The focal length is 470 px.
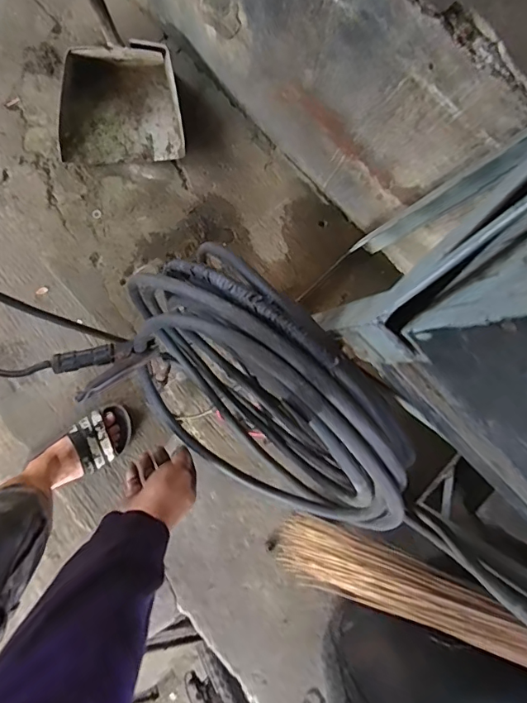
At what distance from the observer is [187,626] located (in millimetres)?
1025

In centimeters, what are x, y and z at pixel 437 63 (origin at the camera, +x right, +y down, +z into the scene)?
(19.9, -33.1, 51.2)

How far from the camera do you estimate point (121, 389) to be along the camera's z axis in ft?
3.680

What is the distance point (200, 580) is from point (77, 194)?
77.7 centimetres

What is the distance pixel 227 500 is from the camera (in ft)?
3.076

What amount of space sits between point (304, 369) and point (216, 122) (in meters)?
0.773

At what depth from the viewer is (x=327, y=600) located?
963mm

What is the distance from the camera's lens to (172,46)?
923 millimetres

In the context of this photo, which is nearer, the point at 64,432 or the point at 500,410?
the point at 500,410

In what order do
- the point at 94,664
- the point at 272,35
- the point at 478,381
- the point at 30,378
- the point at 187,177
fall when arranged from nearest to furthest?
the point at 478,381 < the point at 94,664 < the point at 272,35 < the point at 187,177 < the point at 30,378

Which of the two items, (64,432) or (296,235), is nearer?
(296,235)

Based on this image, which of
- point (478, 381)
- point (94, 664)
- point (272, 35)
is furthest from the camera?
point (272, 35)

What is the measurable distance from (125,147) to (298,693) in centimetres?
106.9

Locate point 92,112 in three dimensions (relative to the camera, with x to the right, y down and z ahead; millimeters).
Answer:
(-366, -508, 890)

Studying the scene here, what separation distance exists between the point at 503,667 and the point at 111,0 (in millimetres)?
1369

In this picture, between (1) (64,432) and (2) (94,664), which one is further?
(1) (64,432)

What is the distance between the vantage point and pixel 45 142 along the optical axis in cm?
87.9

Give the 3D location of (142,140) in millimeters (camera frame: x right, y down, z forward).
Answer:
(-257, -450, 910)

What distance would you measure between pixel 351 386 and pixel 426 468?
738mm

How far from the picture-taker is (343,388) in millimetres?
383

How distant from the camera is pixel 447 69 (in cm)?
50.9

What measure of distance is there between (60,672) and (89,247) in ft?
2.405

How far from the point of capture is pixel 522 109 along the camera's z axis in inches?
19.39
